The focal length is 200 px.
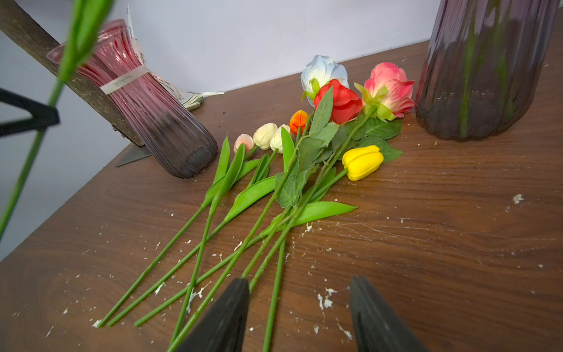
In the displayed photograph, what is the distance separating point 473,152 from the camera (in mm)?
212

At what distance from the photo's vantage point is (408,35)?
1.377 feet

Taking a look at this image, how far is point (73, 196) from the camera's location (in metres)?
0.570

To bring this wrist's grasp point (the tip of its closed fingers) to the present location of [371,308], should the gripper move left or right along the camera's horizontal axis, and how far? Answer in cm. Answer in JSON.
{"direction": "right", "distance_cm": 2.9}

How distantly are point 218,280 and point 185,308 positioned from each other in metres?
0.043

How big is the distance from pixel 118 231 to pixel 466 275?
0.498 meters

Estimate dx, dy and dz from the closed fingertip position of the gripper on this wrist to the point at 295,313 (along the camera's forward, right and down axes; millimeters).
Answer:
(80, 5, 63)

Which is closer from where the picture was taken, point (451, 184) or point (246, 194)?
point (451, 184)

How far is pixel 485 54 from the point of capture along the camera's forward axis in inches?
6.58

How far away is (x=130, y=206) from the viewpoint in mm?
407

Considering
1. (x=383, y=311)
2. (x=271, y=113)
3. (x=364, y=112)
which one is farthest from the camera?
(x=271, y=113)

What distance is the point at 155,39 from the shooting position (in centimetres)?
62.6

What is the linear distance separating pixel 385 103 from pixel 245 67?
0.473m

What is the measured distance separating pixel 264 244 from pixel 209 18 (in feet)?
1.929

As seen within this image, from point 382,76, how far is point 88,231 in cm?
60.3

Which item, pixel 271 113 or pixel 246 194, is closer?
pixel 246 194

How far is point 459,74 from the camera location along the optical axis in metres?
0.187

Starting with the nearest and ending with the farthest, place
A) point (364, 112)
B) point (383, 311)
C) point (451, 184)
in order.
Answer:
point (383, 311)
point (451, 184)
point (364, 112)

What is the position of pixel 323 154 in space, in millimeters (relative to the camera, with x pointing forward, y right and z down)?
(243, 42, -25)

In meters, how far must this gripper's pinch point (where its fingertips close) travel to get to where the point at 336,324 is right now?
0.096

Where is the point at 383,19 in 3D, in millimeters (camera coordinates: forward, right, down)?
(415, 198, -309)

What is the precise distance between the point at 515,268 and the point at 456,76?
159mm

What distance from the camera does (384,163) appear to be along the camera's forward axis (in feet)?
0.806

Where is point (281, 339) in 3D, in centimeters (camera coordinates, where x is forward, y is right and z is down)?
(16.6, -0.7, 12.8)

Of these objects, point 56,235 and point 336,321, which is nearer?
point 336,321

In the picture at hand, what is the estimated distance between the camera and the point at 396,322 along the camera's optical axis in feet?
0.217

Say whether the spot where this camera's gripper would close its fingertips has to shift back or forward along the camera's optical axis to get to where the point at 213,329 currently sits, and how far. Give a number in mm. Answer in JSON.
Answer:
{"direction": "back", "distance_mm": 29}
